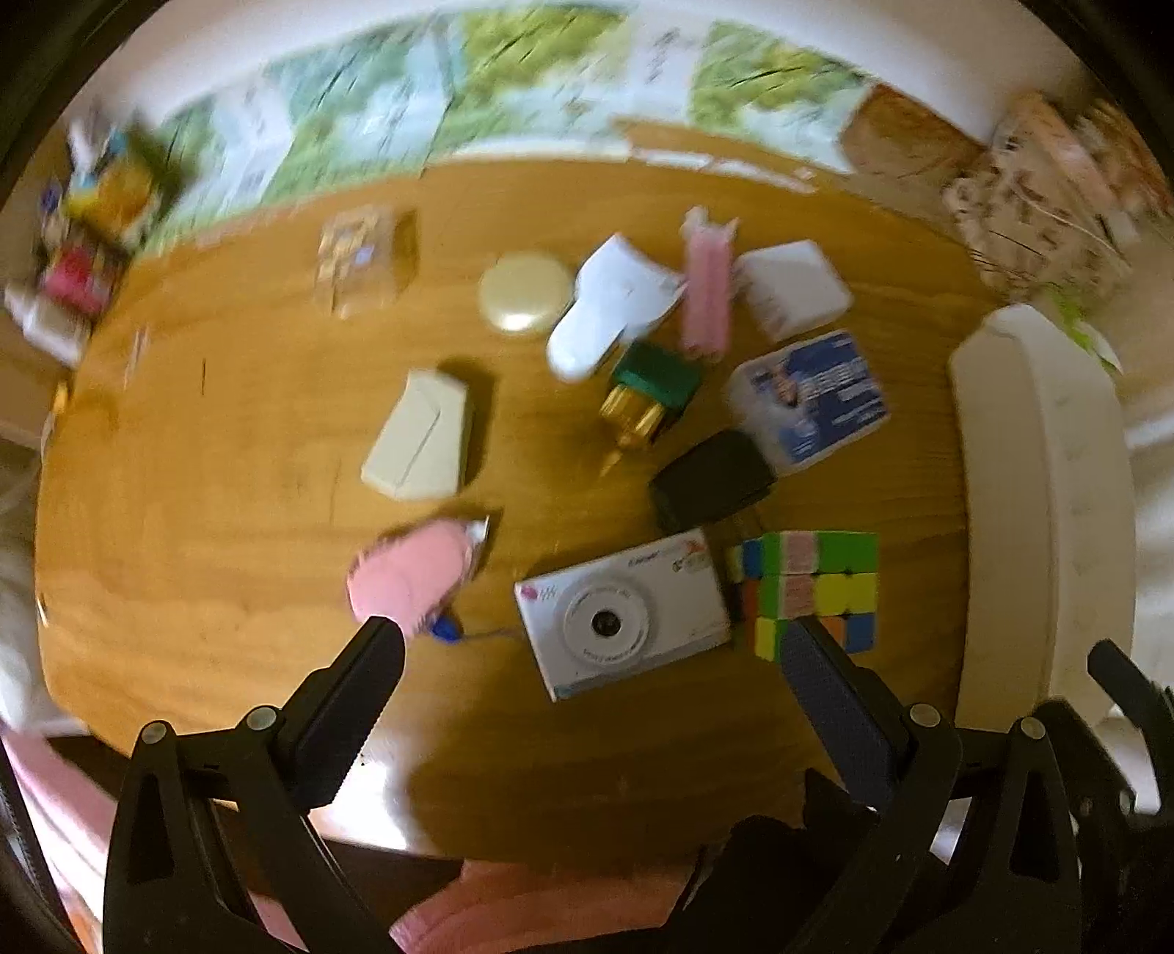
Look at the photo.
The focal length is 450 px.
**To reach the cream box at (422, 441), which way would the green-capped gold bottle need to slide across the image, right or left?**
Left.

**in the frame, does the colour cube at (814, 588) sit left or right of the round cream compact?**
Right.

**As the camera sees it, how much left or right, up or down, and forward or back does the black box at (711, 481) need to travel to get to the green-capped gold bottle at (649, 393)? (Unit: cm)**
Left by 3.0 centimetres, up by 3.9 centimetres, back by 1.0 centimetres.

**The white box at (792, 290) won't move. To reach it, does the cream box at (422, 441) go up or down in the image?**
Up.

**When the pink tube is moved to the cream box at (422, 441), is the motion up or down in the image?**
Down.

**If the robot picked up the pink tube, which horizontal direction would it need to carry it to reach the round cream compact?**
Left.

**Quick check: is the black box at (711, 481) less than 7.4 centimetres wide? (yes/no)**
Yes.

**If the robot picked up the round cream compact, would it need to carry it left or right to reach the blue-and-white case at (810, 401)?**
Right.

